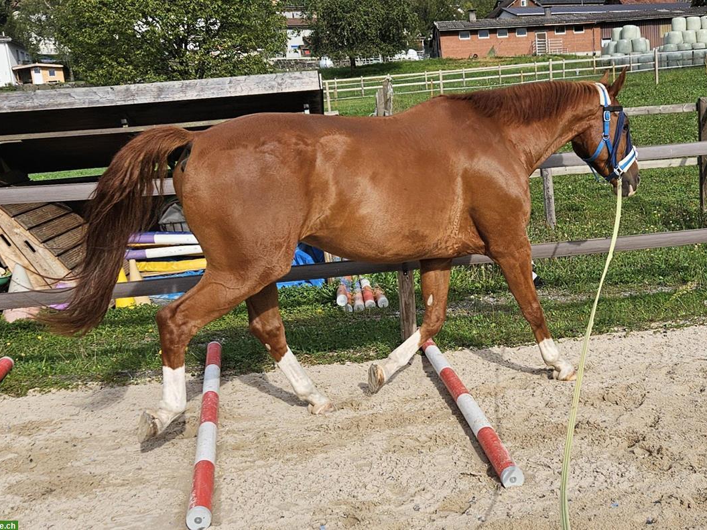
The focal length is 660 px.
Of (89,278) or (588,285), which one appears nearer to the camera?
(89,278)

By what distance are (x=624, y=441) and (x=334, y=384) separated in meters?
1.97

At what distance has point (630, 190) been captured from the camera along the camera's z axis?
4.52 m

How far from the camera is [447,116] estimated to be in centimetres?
417

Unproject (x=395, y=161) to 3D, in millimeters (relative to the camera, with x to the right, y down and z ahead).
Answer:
(241, -603, 3849)

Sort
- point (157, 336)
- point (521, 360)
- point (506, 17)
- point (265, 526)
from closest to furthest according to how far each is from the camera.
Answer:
1. point (265, 526)
2. point (521, 360)
3. point (157, 336)
4. point (506, 17)

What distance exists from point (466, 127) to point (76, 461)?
120 inches

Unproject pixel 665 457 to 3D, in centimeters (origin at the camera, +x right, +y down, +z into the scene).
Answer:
(159, 98, 337)

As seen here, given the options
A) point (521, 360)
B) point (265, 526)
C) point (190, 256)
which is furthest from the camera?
point (190, 256)

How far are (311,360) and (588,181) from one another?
323 inches

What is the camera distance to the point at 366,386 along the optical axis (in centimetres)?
462

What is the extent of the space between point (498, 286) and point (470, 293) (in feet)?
1.11

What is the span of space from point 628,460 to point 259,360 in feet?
9.25

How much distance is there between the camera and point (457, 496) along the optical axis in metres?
3.20

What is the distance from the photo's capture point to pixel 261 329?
4217 mm

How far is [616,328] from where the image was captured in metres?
5.36

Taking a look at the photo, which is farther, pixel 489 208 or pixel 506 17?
pixel 506 17

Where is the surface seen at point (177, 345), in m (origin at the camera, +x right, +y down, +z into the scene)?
(-0.99, 0.45, 3.73)

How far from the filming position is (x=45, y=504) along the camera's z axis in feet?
11.0

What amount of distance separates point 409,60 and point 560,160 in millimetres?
60706

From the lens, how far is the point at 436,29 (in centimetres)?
6272

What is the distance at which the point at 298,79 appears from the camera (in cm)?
615
